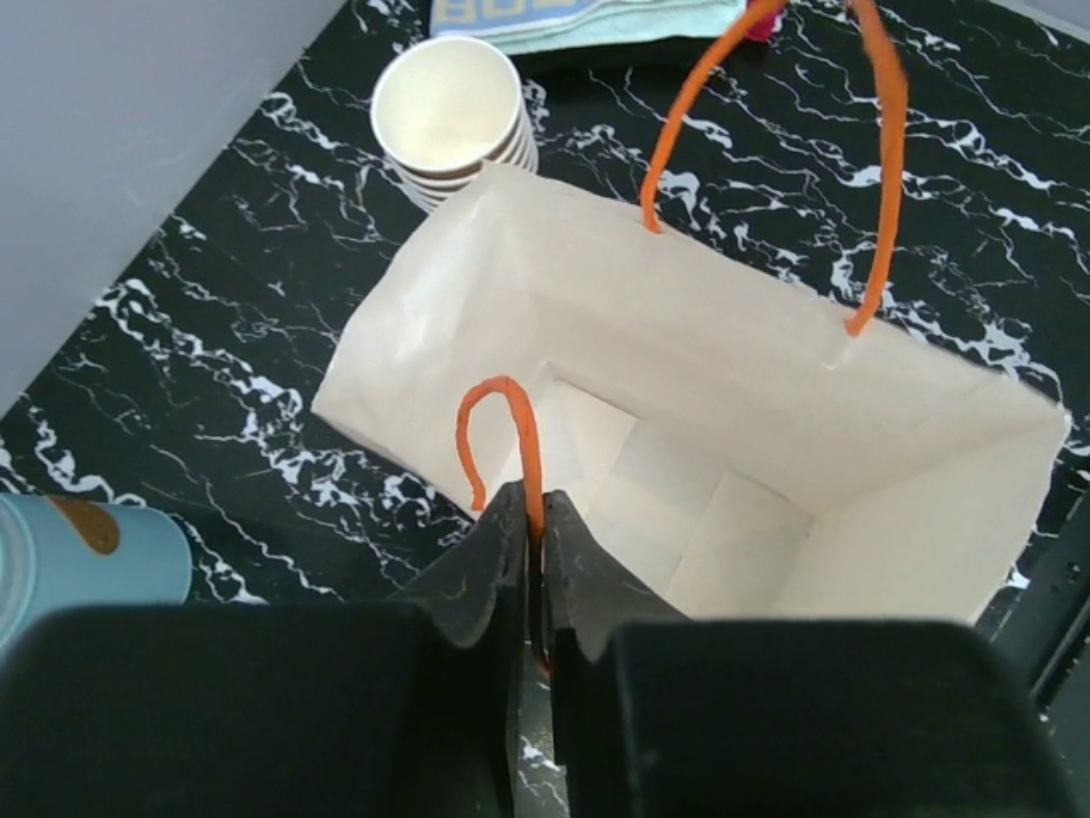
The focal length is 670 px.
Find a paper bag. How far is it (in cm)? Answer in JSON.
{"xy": [774, 464], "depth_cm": 38.6}
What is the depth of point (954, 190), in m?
0.49
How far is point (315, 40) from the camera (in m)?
0.59
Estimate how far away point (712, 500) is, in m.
0.44
